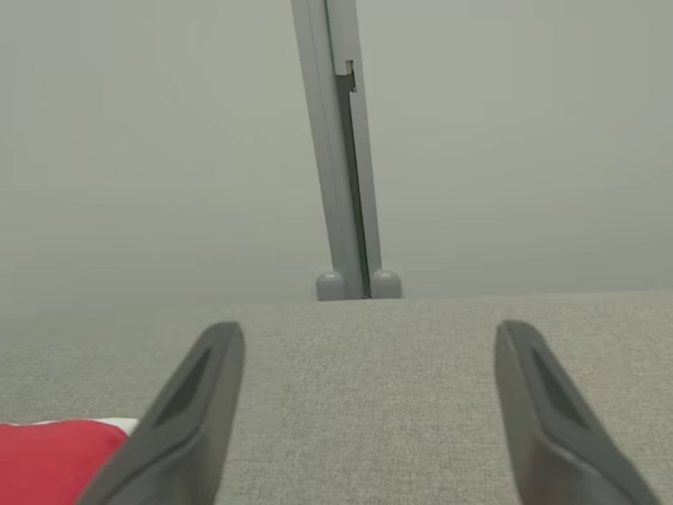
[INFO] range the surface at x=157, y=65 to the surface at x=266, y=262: 27.7 cm
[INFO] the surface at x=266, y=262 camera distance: 84.4 cm
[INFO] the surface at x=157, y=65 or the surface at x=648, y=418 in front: the surface at x=648, y=418
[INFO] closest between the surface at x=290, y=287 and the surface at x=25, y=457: the surface at x=25, y=457
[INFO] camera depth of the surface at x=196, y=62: 74.3 cm
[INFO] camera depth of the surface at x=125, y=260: 87.6 cm
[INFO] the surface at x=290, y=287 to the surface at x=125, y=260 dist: 23.2 cm
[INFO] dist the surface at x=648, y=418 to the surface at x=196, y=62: 61.8 cm
